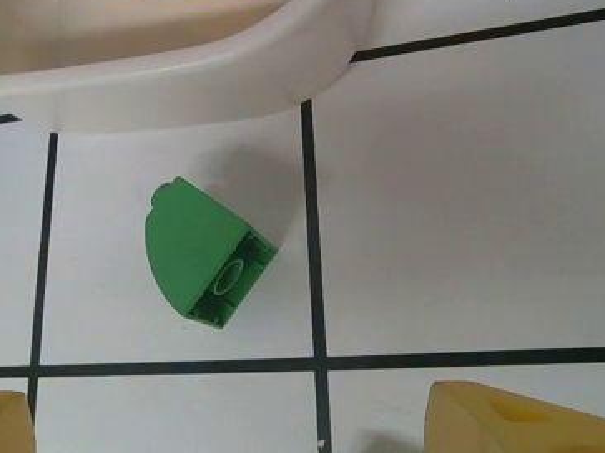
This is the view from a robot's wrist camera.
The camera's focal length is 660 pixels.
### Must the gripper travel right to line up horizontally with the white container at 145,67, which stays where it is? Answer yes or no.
No.

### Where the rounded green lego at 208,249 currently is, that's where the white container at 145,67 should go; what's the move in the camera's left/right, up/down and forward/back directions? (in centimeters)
Right by 1.6 centimeters, down by 4.9 centimeters and forward by 1.4 centimeters.

